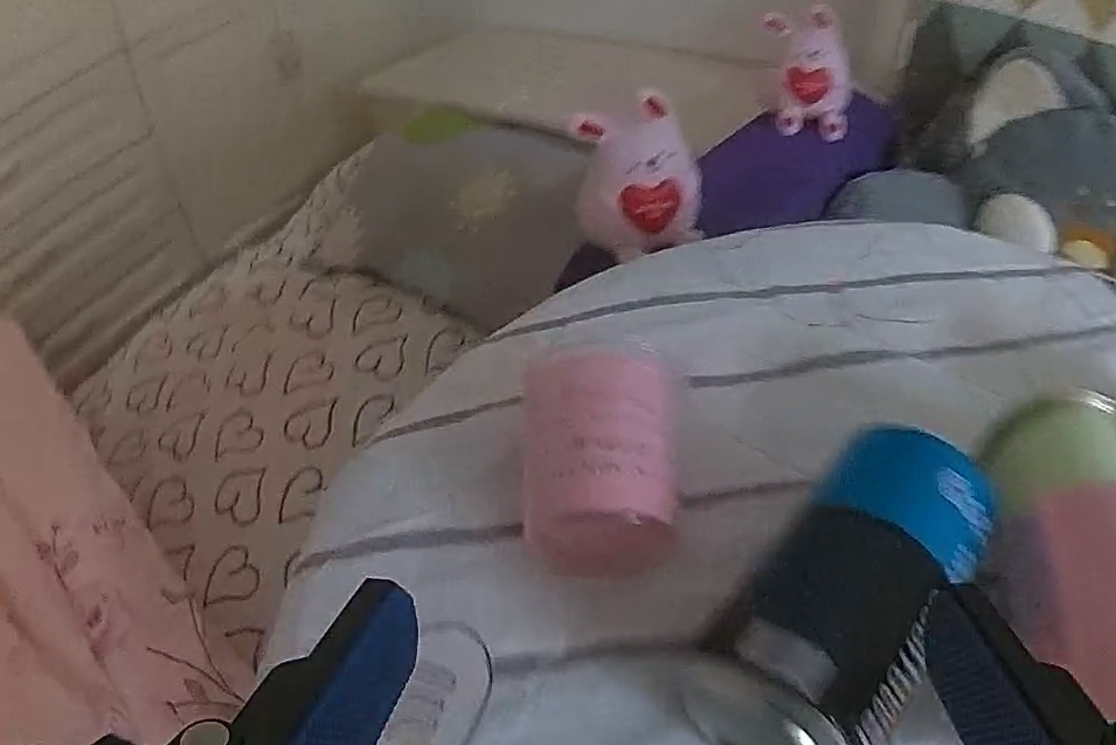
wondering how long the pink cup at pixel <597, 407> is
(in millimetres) 81 millimetres
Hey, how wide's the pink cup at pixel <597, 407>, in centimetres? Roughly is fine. 5 centimetres
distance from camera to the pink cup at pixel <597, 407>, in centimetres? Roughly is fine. 25 centimetres
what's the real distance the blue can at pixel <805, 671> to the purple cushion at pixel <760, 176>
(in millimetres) 673 millimetres
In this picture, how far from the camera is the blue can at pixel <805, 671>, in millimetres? 175 millimetres
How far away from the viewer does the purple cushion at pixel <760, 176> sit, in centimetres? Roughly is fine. 77 centimetres
